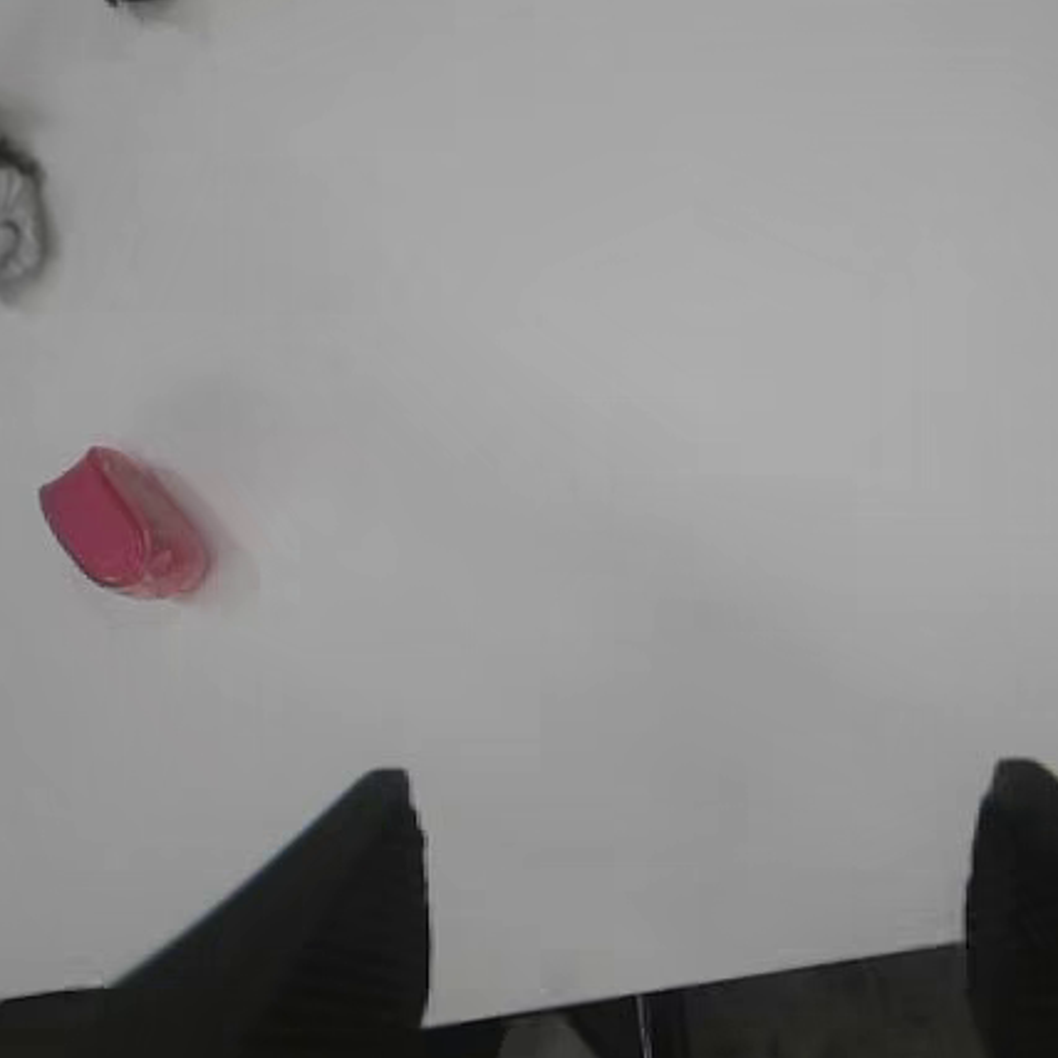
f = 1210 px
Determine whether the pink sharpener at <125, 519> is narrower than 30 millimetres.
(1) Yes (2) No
2

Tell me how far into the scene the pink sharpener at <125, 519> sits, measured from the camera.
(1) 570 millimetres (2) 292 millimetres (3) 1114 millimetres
2

